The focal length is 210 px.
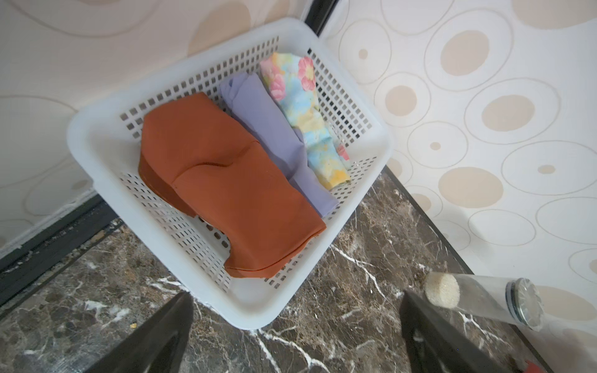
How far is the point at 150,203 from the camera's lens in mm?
224

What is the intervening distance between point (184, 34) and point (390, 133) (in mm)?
324

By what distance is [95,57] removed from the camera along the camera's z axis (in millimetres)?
174

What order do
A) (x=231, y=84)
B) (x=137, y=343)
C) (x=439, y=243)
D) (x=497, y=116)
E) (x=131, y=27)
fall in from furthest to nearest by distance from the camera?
(x=439, y=243) > (x=497, y=116) > (x=231, y=84) > (x=131, y=27) > (x=137, y=343)

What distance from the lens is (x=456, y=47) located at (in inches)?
12.36

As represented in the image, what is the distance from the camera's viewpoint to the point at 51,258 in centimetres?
24.0

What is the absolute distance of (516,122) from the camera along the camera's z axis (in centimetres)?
32.5

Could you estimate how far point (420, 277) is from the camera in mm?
446

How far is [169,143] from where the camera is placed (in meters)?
0.240

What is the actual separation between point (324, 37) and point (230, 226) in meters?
0.397

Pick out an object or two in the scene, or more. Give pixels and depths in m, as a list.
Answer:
- rust-orange skirt (226,180): 0.231 m
- lavender skirt (271,139): 0.296 m
- white perforated basket (252,310): 0.213 m
- floral skirt (303,106): 0.330 m

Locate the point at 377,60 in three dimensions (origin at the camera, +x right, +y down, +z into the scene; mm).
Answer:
(153, -220, 390)

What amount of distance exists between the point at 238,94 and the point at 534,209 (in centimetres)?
54.9

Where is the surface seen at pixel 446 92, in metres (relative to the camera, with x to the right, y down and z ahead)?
(0.258, -0.150, 0.357)

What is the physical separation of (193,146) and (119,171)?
7.9cm

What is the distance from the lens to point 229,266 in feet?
0.804

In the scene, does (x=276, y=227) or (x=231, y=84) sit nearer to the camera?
(x=276, y=227)

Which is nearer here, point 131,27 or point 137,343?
point 137,343
